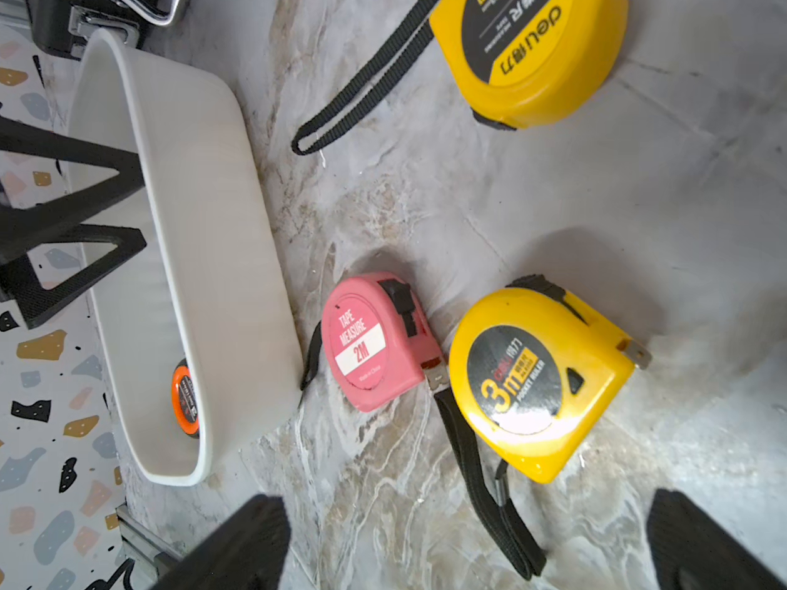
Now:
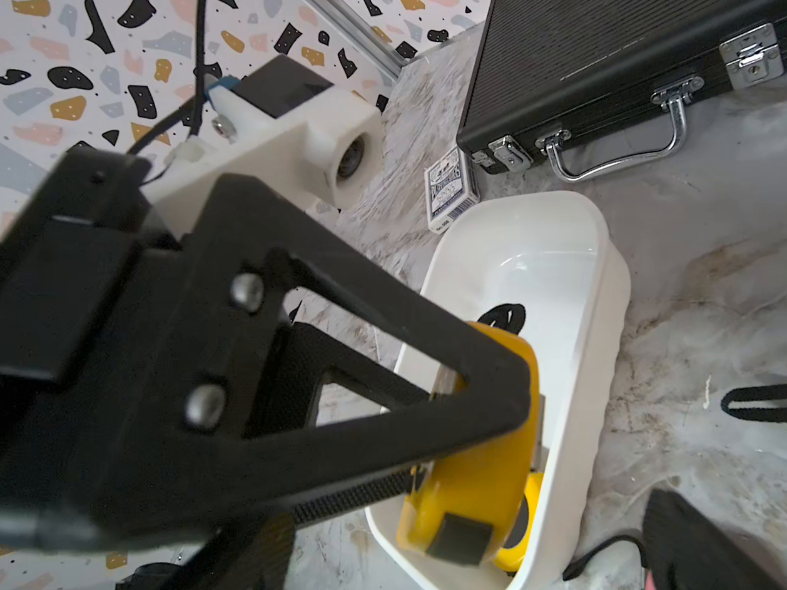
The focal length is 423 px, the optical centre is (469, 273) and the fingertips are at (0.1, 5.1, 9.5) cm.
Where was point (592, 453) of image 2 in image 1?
[274, 273]
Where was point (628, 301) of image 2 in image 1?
[242, 113]
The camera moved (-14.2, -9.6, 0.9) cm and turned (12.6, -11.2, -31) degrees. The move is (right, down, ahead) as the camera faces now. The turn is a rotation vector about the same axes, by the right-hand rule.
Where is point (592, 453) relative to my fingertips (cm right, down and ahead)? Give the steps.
Match in image 1: (274, 273)
Lens distortion: small
Corrected for the turn = (274, 273) rotated by (-12.6, 11.2, 31) degrees = (366, 286)
Disparity in x = 366 - 592 = -226 px
Pixels from centre = 366 - 469 = -103 px
Depth = (focal length × move right - pixels from centre × move ahead) / disparity = (423 × (-14.2) - (-103) × 0.9) / (-226) = (-6006.6 - (-92.7)) / (-226) = -5913.9 / (-226) = 26.2 cm
Right of the camera ≈ 7.7 cm
Down from the camera ≈ 10.4 cm
Offset = (right, down, depth) - fingertips = (7.7, 10.4, 26.2) - (0.1, 5.1, 9.5) = (7.6, 5.3, 16.7) cm
Between the fingers? no
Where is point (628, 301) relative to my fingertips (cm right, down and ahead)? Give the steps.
Match in image 1: (242, 113)
Lens distortion: small
Corrected for the turn = (242, 113) rotated by (-12.6, 11.2, 31) degrees = (423, 155)
Disparity in x = 423 - 628 = -205 px
Pixels from centre = 423 - 469 = -46 px
Depth = (focal length × move right - pixels from centre × move ahead) / disparity = (423 × (-14.2) - (-46) × 0.9) / (-205) = (-6006.6 - (-41.4)) / (-205) = -5965.2 / (-205) = 29.1 cm
Right of the camera = (x - centre x) × depth / focal length = (628 - 469) × 29.1 / 423 = 10.9 cm
Down from the camera = (y - centre y) × depth / focal length = (301 - 273) × 29.1 / 423 = 1.9 cm
Offset = (right, down, depth) - fingertips = (10.9, 1.9, 29.1) - (0.1, 5.1, 9.5) = (10.8, -3.2, 19.6) cm
Between the fingers? no
